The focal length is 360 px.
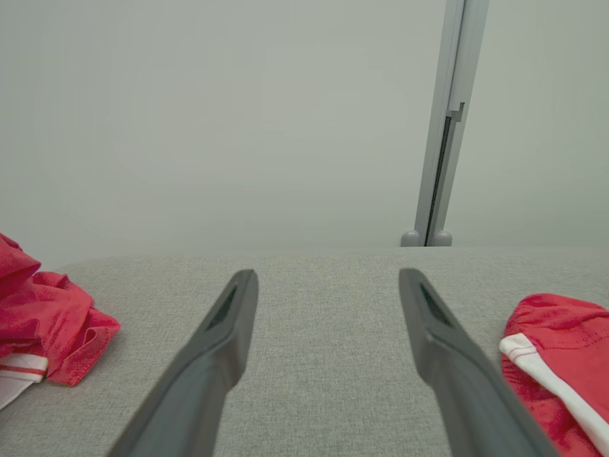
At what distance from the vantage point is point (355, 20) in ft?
1.979

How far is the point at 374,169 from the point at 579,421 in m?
0.587

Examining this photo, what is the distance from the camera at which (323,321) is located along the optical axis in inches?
11.58

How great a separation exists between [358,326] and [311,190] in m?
0.470

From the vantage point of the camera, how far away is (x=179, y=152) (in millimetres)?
701

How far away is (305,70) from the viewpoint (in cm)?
63.7

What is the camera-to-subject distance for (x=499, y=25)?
1.942 feet

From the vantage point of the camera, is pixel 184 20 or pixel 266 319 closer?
pixel 266 319

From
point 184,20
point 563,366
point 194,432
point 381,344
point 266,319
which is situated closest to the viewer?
point 194,432

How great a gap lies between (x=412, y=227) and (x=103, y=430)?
66.7cm

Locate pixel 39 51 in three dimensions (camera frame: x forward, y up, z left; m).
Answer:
(0.630, 0.295, 0.439)

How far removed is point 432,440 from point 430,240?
24.98 inches

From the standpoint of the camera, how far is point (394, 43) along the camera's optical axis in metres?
0.615

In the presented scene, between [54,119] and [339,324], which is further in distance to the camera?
[54,119]

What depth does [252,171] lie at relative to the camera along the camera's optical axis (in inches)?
28.12

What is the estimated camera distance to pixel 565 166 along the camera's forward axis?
2.242 ft

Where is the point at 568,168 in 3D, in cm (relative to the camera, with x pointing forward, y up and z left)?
(68.4, 12.6, -54.4)

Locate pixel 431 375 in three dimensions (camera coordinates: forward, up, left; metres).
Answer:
(0.076, -0.033, -0.029)

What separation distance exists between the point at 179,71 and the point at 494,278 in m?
0.598

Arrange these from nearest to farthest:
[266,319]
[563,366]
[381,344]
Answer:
[563,366], [381,344], [266,319]

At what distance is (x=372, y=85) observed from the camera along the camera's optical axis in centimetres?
64.5

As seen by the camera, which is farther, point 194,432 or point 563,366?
point 563,366

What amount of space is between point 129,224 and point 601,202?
1012mm
